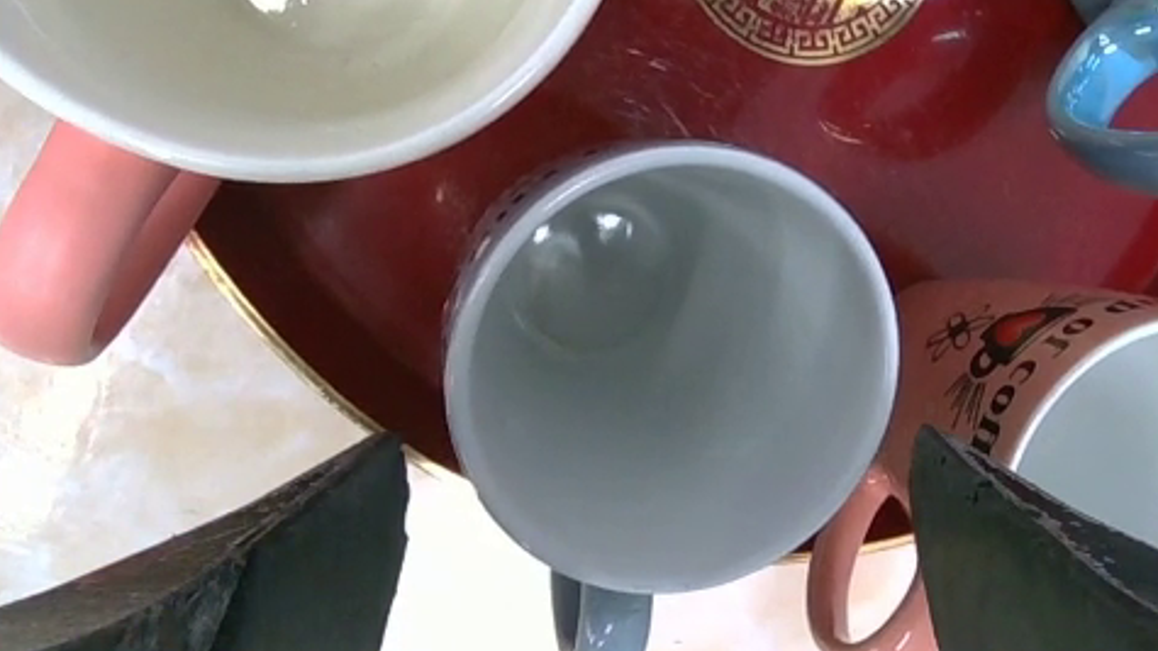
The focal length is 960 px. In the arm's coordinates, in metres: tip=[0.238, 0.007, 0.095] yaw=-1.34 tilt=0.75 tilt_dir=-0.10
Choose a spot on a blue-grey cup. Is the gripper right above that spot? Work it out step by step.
Blue-grey cup: at (671, 323)
Spot straight below the gripper: (602, 390)
Gap right in the picture: about 0.017 m
Gap up in the picture: about 0.011 m
Picture right, in the arm's axes = (cos(yaw), sin(yaw)) = (cos(-1.34), sin(-1.34)) = (0.229, -0.973)
Picture up, in the arm's axes = (-sin(yaw), cos(yaw)) = (0.973, 0.229)
Move = gap right * picture right + gap up * picture up = 0.017 * (0.229, -0.973) + 0.011 * (0.973, 0.229) = (0.015, -0.014) m
Target = tip + move = (0.238, 0.007) + (0.015, -0.014) = (0.253, -0.007) m
Length of the move = sqrt(0.015^2 + (-0.014)^2) = 0.021 m
Lined up (within 0.02 m)? 0.021 >= 0.02, so no
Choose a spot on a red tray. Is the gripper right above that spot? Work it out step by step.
Red tray: at (883, 62)
Spot straight below the gripper: (602, 390)
Gap right in the picture: about 0.077 m
Gap up in the picture: about 0.069 m
Picture right, in the arm's axes = (cos(yaw), sin(yaw)) = (cos(-1.34), sin(-1.34)) = (0.229, -0.973)
Picture up, in the arm's axes = (-sin(yaw), cos(yaw)) = (0.973, 0.229)
Move = gap right * picture right + gap up * picture up = 0.077 * (0.229, -0.973) + 0.069 * (0.973, 0.229) = (0.085, -0.059) m
Target = tip + move = (0.238, 0.007) + (0.085, -0.059) = (0.323, -0.052) m
Length of the move = sqrt(0.085^2 + (-0.059)^2) = 0.103 m
Lined up (within 0.02 m)? 0.103 >= 0.02, so no
